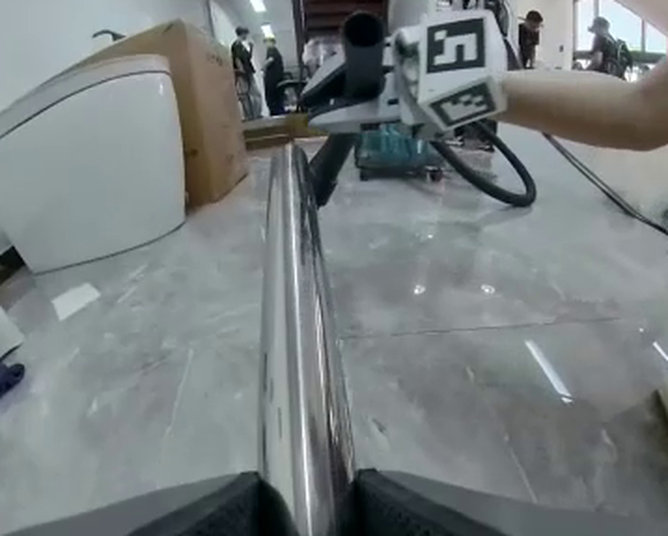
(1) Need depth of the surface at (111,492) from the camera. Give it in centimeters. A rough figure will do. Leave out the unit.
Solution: 16
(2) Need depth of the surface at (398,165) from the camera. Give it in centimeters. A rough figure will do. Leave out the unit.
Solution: 120
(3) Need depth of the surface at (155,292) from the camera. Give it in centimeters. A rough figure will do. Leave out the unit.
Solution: 48
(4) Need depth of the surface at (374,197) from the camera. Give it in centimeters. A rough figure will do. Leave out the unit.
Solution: 94
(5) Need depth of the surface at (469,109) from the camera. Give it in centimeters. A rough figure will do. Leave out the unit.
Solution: 25
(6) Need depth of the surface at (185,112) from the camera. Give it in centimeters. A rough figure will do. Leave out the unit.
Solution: 87
